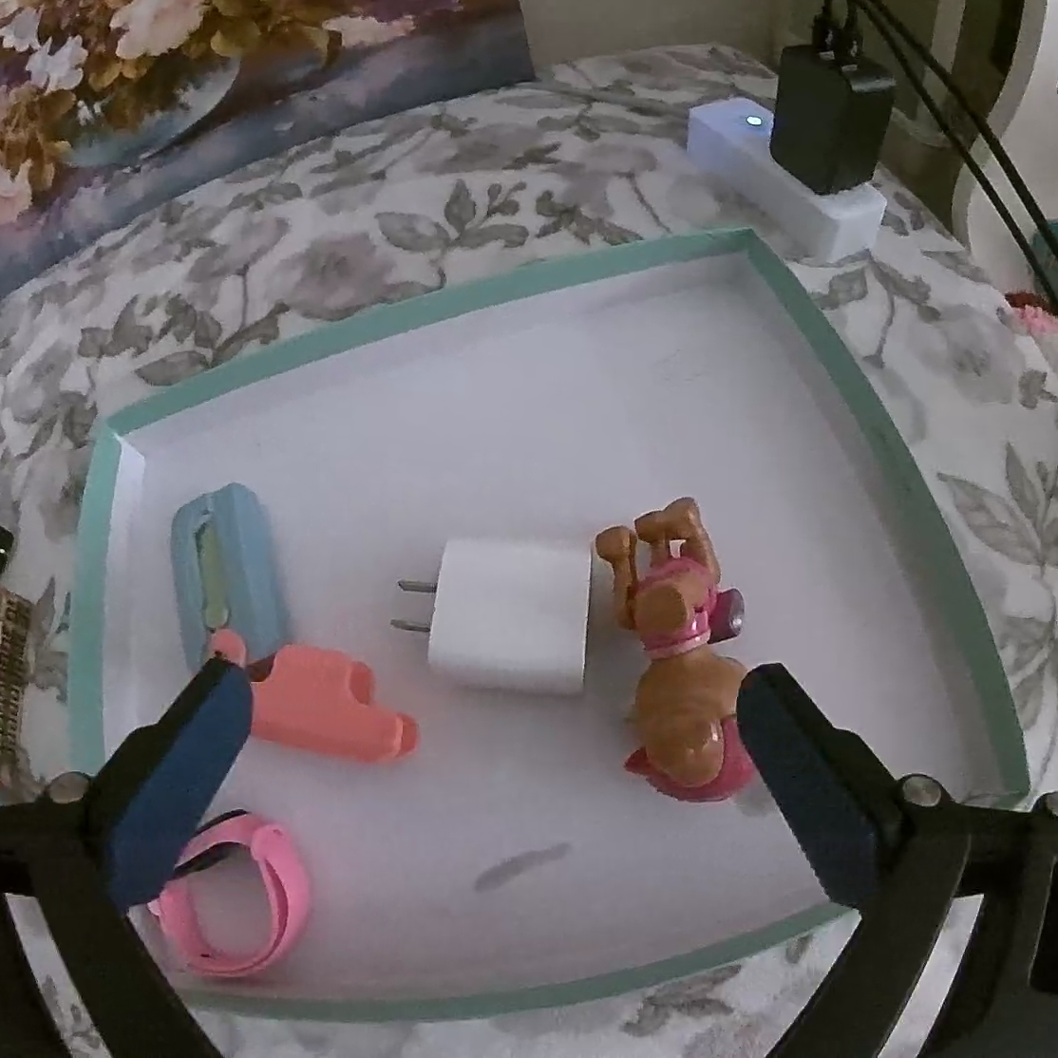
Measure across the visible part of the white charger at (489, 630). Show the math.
Real size: about 4.1 cm
Edges: (485, 687), (496, 538)
Size in pixels = sqrt((496 - 485)^2 + (687 - 538)^2) = 149 px
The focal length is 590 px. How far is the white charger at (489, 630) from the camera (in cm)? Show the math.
Distance = focal length * real size / size in pixels = 590 * 4.1 / 149 = 16.2 cm
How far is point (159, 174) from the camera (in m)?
0.346
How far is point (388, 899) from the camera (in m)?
0.142
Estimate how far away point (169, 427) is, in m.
0.227
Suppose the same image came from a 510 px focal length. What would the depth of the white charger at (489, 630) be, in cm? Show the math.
Distance = focal length * real size / size in pixels = 510 * 4.1 / 149 = 14.0 cm
